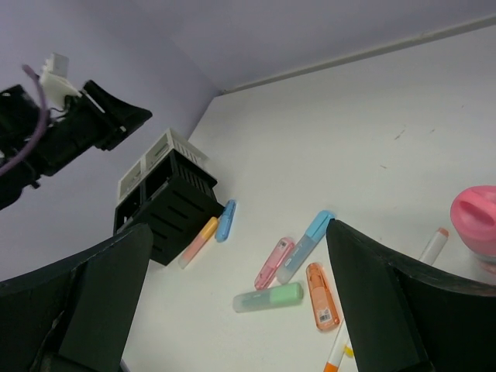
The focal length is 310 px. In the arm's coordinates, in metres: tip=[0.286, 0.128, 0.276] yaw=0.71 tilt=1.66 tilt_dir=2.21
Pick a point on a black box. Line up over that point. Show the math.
Black box: pixel (174, 204)
Going straight down, the gripper lands at: (411, 358)
Offset right in the picture ≈ -0.283 m
Offset up in the picture ≈ 0.289 m
Picture right, in the arm's axes = (cos(yaw), sin(yaw)) = (cos(0.71), sin(0.71)) = (0.758, 0.652)
Picture up, in the arm's axes = (-sin(yaw), cos(yaw)) = (-0.652, 0.758)
Move = offset right · picture right + offset up · picture up = -0.283 · (0.758, 0.652) + 0.289 · (-0.652, 0.758) = (-0.403, 0.035) m
Target = tip + move = (0.286, 0.128) + (-0.403, 0.035) = (-0.117, 0.163) m
Distance to move = √((-0.403)² + 0.035²) = 0.405 m
Already lined up (within 0.02 m)? 0.405 ≥ 0.02, so no
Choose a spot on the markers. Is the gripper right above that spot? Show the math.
Markers: pixel (270, 298)
Going straight down, the gripper lands at: (411, 358)
Offset right in the picture ≈ -0.145 m
Offset up in the picture ≈ 0.100 m
Picture right, in the arm's axes = (cos(yaw), sin(yaw)) = (cos(0.71), sin(0.71)) = (0.758, 0.652)
Picture up, in the arm's axes = (-sin(yaw), cos(yaw)) = (-0.652, 0.758)
Move = offset right · picture right + offset up · picture up = -0.145 · (0.758, 0.652) + 0.100 · (-0.652, 0.758) = (-0.175, -0.019) m
Target = tip + move = (0.286, 0.128) + (-0.175, -0.019) = (0.111, 0.109) m
Distance to move = √((-0.175)² + (-0.019)²) = 0.176 m
Lined up (within 0.02 m)? 0.176 ≥ 0.02, so no
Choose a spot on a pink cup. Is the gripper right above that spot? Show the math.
Pink cup: pixel (476, 213)
Going straight down, the gripper lands at: (411, 358)
Offset right in the picture ≈ 0.100 m
Offset up in the picture ≈ 0.039 m
Picture right, in the arm's axes = (cos(yaw), sin(yaw)) = (cos(0.71), sin(0.71)) = (0.758, 0.652)
Picture up, in the arm's axes = (-sin(yaw), cos(yaw)) = (-0.652, 0.758)
Move = offset right · picture right + offset up · picture up = 0.100 · (0.758, 0.652) + 0.039 · (-0.652, 0.758) = (0.050, 0.095) m
Target = tip + move = (0.286, 0.128) + (0.050, 0.095) = (0.336, 0.223) m
Distance to move = √(0.050² + 0.095²) = 0.107 m
Lined up (within 0.02 m)? 0.107 ≥ 0.02, so no
